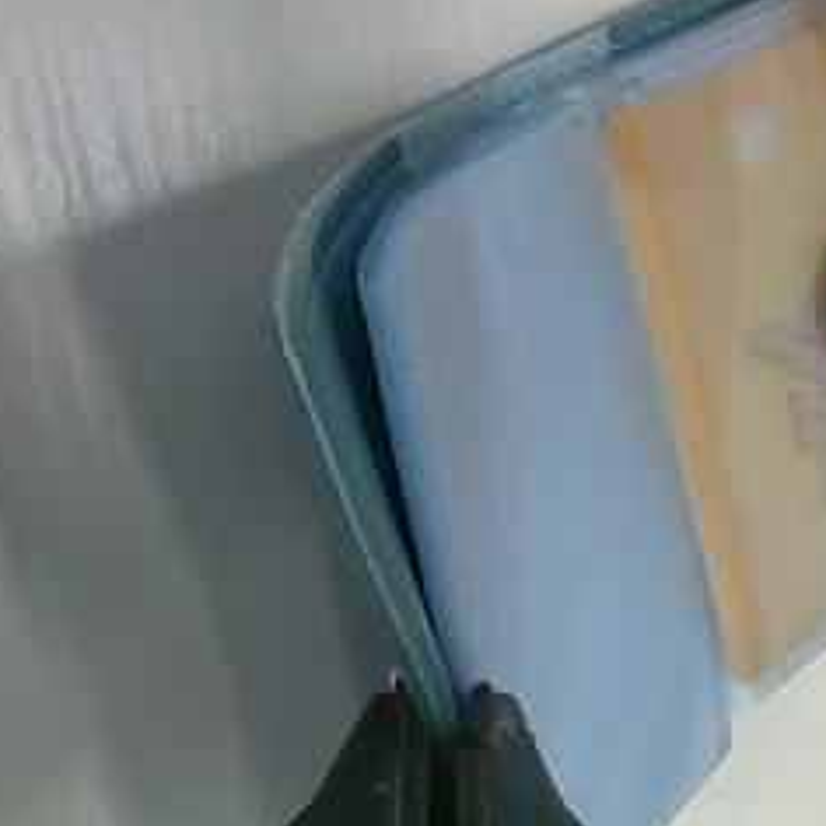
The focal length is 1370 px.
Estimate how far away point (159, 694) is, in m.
0.153
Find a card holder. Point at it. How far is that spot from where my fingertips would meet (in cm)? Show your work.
Where the fingertips would meet: at (450, 731), depth: about 14.9 cm
Card holder: at (628, 446), depth: about 16.6 cm
Ahead = object depth - fingertip depth = 16.6 - 14.9 = 1.7 cm
Right of the fingertips: about 2.2 cm
Down from the fingertips: about -3.2 cm
Straight-line distance = sqrt(ahead^2 + right^2 + down^2) = sqrt(1.7^2 + 2.2^2 + (-3.2)^2) = 4.2 cm
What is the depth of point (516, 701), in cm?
14.8
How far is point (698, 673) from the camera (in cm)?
18.2
